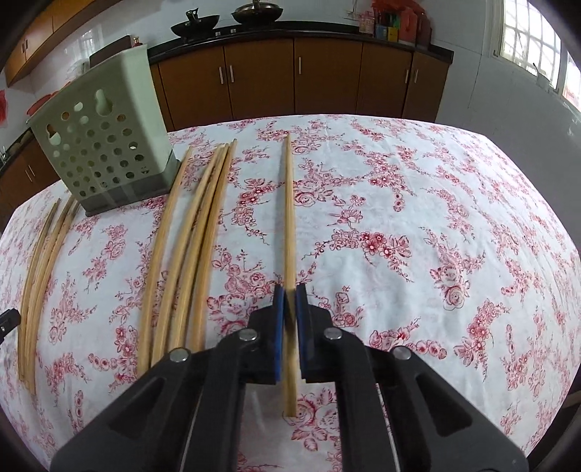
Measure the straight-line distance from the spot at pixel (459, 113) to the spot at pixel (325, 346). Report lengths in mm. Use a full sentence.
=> Going straight from the spot at pixel (459, 113) to the spot at pixel (325, 346) covers 1818 mm.
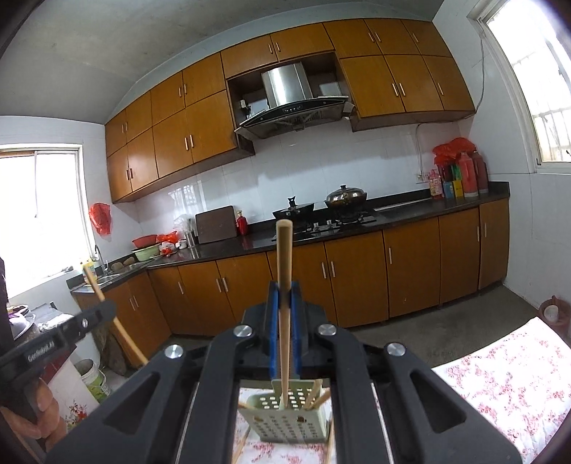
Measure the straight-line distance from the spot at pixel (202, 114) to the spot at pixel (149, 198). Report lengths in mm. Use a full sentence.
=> Going straight from the spot at pixel (202, 114) to the spot at pixel (149, 198) covers 1262 mm.
